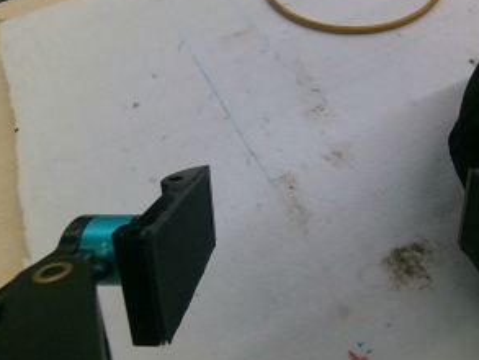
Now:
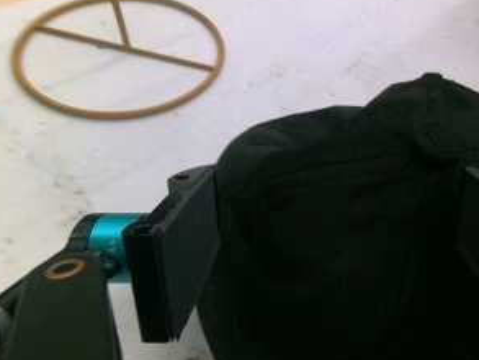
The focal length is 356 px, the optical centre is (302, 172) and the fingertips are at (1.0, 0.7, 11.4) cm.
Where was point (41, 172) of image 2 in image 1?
[286, 71]
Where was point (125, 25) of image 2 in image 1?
out of view
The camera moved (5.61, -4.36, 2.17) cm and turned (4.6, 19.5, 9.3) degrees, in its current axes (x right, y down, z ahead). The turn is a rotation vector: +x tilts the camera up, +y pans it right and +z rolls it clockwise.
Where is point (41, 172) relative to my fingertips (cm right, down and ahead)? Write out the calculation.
Same point in image 1: (286, 71)
Lens distortion: small
Without the rotation = (286, 71) rotated by (-4.6, -19.5, -9.3) degrees = (144, 109)
Parallax in x = 144 - 41 = 103 px
Pixels from centre = 144 - 302 = -158 px
Depth = (focal length * move right - pixels from centre * move ahead) / parallax = (356 * 5.61 - (-158) * 2.17) / 103 = (1997.16 - (-342.86)) / 103 = 2340.02 / 103 = 22.7 cm
Right of the camera ≈ -16.8 cm
Down from the camera ≈ 0.0 cm
From the fingertips = (right, down, depth) - fingertips = (-16.8, 0.0, 22.7) - (1.0, 0.7, 11.4) = (-17.8, -0.7, 11.3) cm
Between the fingers? no
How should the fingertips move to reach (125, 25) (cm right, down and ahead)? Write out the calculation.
Same point in image 1: out of view, so can't triangulate
Estimated depth ≈ 28.6 cm
Right of the camera ≈ -14.4 cm
Down from the camera ≈ -11.9 cm
From the fingertips = (right, down, depth) - fingertips = (-14.4, -11.9, 28.6) - (1.0, 0.7, 11.4) = (-15.4, -12.6, 17.2) cm
Between the fingers? no
